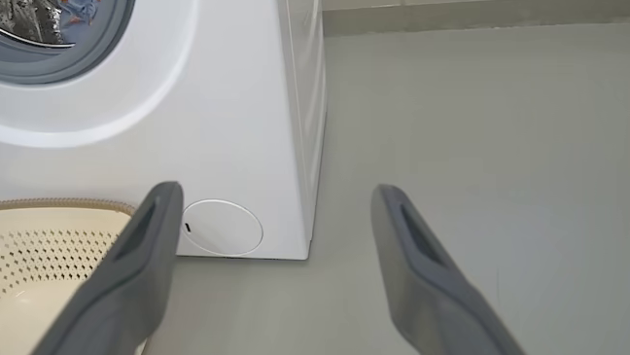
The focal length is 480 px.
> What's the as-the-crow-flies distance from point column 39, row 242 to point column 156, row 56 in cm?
32.8 centimetres
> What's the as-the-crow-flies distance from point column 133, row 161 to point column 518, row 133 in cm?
62.7 centimetres
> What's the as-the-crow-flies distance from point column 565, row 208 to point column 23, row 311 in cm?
74.5 centimetres
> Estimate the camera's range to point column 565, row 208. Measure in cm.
69.0 centimetres
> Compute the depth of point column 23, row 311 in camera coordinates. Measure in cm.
62.1 centimetres
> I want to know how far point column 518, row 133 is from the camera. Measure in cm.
83.3 centimetres
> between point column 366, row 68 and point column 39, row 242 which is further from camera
point column 366, row 68
